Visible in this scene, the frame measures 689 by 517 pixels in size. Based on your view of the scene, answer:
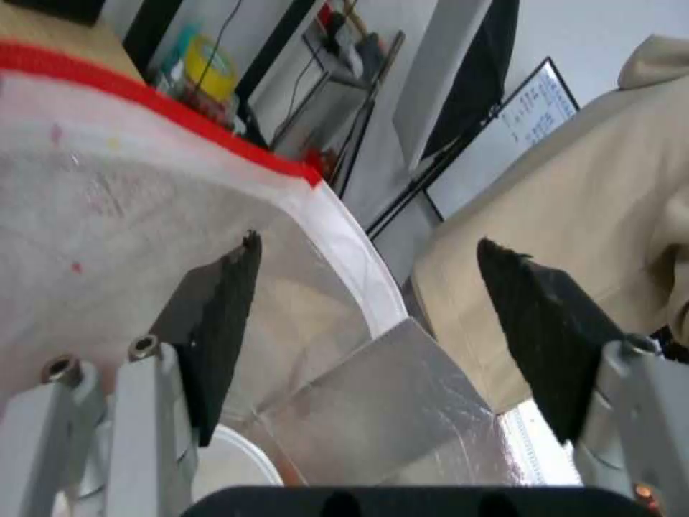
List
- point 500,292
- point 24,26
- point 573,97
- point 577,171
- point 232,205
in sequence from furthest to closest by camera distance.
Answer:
point 573,97
point 577,171
point 24,26
point 232,205
point 500,292

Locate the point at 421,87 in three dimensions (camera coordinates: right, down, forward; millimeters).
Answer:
(325, -542, 1481)

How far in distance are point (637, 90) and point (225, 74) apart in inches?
33.28

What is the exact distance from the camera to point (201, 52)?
82.2cm

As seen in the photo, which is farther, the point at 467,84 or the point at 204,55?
the point at 467,84

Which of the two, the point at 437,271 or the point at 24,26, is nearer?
the point at 24,26

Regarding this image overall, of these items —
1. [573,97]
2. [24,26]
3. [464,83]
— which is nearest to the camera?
[24,26]

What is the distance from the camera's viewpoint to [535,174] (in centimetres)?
62.8

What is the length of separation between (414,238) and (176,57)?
1906 millimetres

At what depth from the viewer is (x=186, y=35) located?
83.7 centimetres

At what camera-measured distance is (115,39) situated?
23.56 inches

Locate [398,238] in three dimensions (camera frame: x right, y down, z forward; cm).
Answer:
(38.5, -10.2, 252.3)

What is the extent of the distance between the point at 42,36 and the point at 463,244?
714 millimetres

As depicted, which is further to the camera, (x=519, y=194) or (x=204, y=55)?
(x=204, y=55)

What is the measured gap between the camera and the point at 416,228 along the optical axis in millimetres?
2472

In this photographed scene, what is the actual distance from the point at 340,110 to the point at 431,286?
1.697 m

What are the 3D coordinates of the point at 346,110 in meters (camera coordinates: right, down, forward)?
(0.006, -0.732, 2.330)

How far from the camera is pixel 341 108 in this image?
217.2 cm

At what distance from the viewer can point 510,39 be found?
1.269m

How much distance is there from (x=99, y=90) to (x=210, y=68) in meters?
0.785

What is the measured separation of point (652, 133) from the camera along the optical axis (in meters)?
0.542

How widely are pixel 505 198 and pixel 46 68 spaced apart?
26.39 inches

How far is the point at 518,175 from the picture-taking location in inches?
26.55
